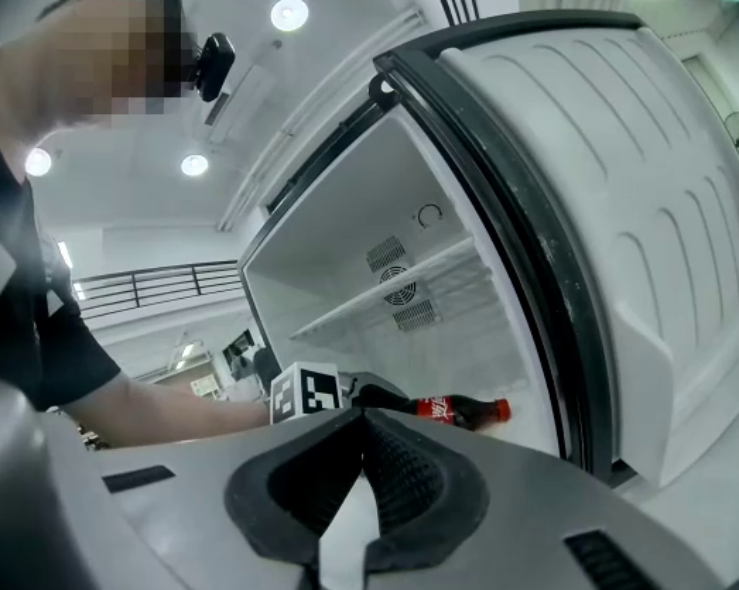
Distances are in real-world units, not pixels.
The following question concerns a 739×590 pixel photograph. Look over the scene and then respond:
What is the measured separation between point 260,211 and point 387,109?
5.07 meters

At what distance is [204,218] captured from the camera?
410.4cm

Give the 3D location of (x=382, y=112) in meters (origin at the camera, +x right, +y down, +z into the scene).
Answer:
(0.015, -0.207, 0.202)

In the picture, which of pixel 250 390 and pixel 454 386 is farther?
pixel 250 390

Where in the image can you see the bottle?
[454, 410]

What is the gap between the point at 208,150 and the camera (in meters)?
2.93

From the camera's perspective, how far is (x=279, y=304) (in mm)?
420

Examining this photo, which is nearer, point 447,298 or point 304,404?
point 304,404

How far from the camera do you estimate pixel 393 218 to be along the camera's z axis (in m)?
0.43

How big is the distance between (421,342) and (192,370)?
555.0 cm

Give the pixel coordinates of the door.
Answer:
(645, 205)

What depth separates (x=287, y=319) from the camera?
0.42 meters

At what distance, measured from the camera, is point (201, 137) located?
2.64m

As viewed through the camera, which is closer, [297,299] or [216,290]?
[297,299]

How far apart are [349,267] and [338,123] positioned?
14.293 ft

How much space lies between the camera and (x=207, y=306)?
11.961 feet

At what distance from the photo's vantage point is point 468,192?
0.17 m

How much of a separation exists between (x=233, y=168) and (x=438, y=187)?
195.29 inches

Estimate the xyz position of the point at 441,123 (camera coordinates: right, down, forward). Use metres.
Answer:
(0.055, -0.130, 0.135)
